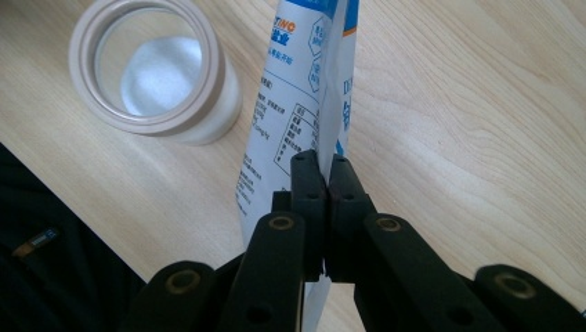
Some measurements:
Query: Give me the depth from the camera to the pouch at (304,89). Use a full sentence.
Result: The camera sees the pouch at (304,89) at a depth of 0.125 meters.
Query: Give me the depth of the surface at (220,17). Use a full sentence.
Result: The camera sees the surface at (220,17) at a depth of 0.249 meters.
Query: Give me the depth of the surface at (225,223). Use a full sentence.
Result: The camera sees the surface at (225,223) at a depth of 0.250 meters.
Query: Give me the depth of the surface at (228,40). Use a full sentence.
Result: The camera sees the surface at (228,40) at a depth of 0.249 meters.
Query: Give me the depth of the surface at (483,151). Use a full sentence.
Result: The camera sees the surface at (483,151) at a depth of 0.255 meters.
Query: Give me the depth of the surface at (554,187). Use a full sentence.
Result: The camera sees the surface at (554,187) at a depth of 0.256 meters.
